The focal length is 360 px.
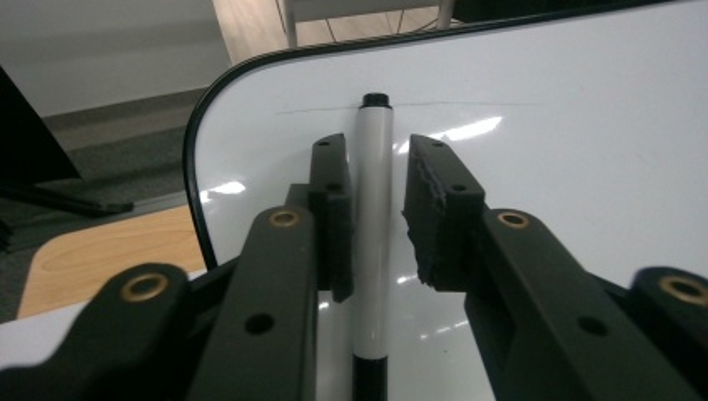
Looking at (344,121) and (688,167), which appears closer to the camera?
(344,121)

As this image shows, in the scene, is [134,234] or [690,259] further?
[134,234]

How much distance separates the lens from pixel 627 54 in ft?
0.487

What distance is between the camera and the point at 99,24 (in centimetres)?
121.3

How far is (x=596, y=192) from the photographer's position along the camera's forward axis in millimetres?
145

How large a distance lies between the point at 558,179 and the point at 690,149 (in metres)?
0.069

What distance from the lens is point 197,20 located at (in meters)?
1.330

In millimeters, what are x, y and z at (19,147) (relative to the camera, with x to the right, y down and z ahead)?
(-934, -148, 1004)

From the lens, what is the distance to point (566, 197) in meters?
0.142

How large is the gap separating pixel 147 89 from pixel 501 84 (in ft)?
5.351

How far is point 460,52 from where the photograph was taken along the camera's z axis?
5.14 inches

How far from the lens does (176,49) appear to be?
1.375 meters

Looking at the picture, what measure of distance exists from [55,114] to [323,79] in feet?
5.673

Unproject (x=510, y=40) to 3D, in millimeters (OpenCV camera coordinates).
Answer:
(58, -60, 135)

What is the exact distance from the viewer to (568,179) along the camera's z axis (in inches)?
5.60

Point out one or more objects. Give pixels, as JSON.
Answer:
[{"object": "white marker", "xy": [373, 208]}]

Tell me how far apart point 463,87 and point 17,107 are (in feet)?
4.041

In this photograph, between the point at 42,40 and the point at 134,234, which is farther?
the point at 42,40
